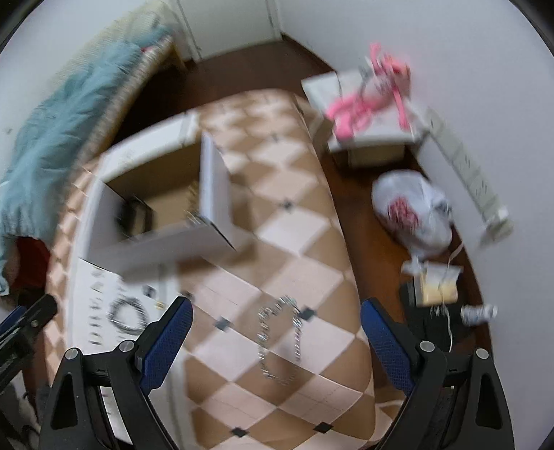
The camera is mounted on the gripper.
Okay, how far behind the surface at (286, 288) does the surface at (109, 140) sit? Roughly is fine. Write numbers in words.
Forty-five centimetres.
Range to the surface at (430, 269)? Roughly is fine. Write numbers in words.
Forty-nine centimetres.
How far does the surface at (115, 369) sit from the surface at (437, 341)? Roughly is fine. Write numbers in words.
Seventy-two centimetres.
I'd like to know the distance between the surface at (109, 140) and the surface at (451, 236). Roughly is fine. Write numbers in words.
One hundred twenty-eight centimetres.
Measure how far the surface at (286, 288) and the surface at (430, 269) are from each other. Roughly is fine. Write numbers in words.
Fifty centimetres.
